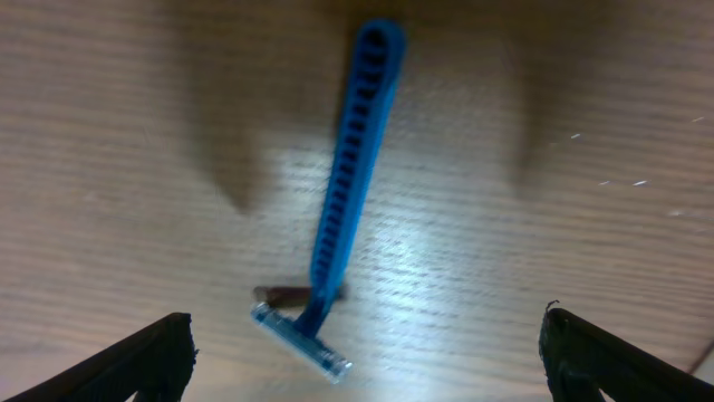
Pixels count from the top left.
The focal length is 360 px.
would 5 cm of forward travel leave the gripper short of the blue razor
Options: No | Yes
No
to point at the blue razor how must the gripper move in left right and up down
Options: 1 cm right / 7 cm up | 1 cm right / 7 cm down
1 cm right / 7 cm up
